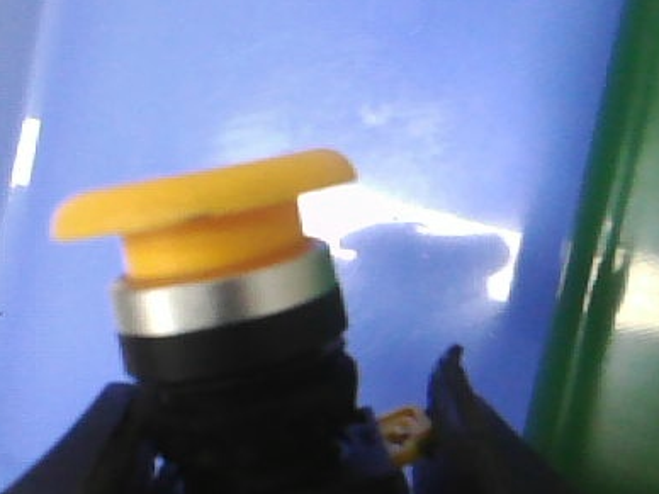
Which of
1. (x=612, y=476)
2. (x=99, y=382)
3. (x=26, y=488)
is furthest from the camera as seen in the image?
(x=99, y=382)

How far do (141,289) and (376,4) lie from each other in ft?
0.537

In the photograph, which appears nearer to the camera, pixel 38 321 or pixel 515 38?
pixel 515 38

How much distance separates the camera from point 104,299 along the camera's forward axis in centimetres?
25.5

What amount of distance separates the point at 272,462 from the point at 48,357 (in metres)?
0.171

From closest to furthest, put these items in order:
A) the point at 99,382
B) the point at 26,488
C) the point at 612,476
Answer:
the point at 26,488 → the point at 612,476 → the point at 99,382

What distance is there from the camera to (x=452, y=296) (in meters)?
0.236

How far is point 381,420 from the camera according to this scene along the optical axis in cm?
12.6

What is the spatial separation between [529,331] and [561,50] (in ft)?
0.256

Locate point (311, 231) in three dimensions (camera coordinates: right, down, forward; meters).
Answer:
(-0.005, -0.004, 0.240)

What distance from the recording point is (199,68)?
253 mm

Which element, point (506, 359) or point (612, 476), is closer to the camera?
point (612, 476)

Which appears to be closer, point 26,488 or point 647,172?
point 26,488

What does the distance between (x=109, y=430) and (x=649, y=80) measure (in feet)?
0.420

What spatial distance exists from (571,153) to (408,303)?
6.0 cm

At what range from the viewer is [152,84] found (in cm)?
25.4

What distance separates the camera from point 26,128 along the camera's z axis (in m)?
0.258

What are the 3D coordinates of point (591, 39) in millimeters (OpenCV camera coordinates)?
(71, -56, 232)

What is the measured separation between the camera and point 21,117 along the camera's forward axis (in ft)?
0.846

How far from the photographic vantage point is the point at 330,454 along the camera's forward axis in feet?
0.356

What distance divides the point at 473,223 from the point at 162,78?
10.4 centimetres

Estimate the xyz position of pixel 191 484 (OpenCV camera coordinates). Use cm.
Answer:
(-1.8, 3.2, 11.0)

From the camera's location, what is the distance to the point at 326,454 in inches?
4.26
